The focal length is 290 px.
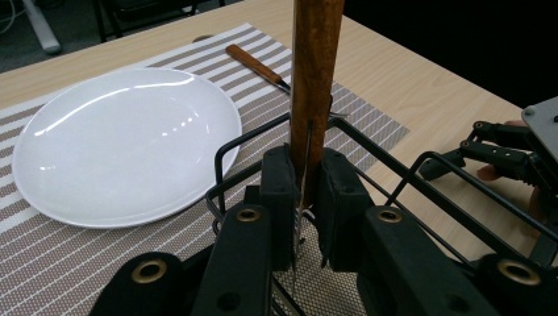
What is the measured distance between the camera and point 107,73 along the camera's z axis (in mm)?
352

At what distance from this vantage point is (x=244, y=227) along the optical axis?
0.217ft

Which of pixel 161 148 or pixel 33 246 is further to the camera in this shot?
pixel 161 148

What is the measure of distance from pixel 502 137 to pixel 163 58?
15.44 inches

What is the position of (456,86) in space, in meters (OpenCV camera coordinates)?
(0.248, -0.101, 0.398)

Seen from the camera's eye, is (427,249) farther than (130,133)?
No

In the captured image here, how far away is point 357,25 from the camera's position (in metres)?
0.486

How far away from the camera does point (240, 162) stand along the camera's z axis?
0.929 ft

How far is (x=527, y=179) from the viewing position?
0.232 metres

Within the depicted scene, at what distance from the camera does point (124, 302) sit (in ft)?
0.166

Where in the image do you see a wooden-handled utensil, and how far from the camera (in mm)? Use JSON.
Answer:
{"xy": [316, 79], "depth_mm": 77}

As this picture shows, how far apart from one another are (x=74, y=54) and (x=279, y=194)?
1.392 ft

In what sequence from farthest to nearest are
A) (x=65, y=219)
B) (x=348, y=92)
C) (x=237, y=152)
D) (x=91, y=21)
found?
1. (x=91, y=21)
2. (x=348, y=92)
3. (x=237, y=152)
4. (x=65, y=219)

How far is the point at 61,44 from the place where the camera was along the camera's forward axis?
1.433 m

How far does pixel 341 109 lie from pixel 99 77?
0.279 m

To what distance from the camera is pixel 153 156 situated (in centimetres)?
27.4

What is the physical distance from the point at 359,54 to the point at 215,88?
23.3 centimetres

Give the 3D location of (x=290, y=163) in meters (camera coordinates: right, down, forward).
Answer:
(0.004, 0.002, 0.092)
